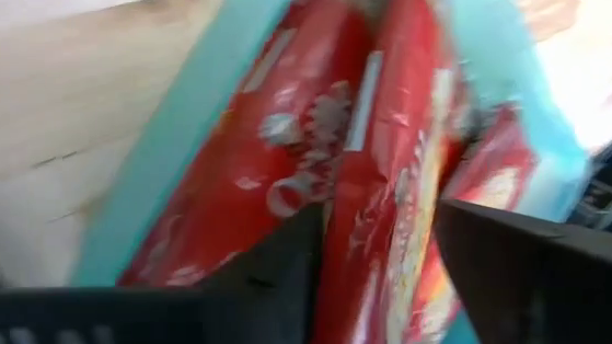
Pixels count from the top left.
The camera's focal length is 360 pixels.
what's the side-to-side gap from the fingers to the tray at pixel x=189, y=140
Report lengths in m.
left by 0.069

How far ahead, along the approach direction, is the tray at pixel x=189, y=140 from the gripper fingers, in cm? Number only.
3.0

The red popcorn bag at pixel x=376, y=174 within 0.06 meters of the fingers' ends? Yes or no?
yes

